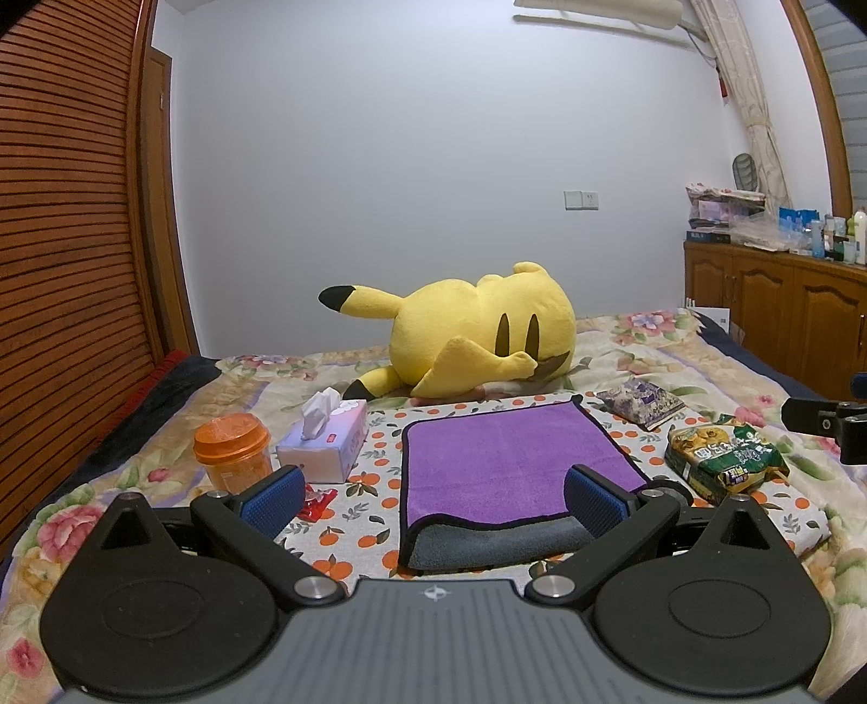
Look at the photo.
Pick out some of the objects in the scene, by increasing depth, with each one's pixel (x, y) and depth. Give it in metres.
1. plastic jar with orange lid: [233, 450]; 0.343 m
2. green snack bag: [726, 456]; 0.382 m
3. red candy wrapper: [316, 501]; 0.452 m
4. tissue box: [329, 457]; 0.489 m
5. purple towel: [498, 471]; 0.496 m
6. yellow plush toy: [452, 337]; 0.695 m
7. tissue box: [714, 211]; 1.482 m
8. white wall switch: [589, 200]; 1.697 m
9. white wall switch: [573, 199]; 1.698 m

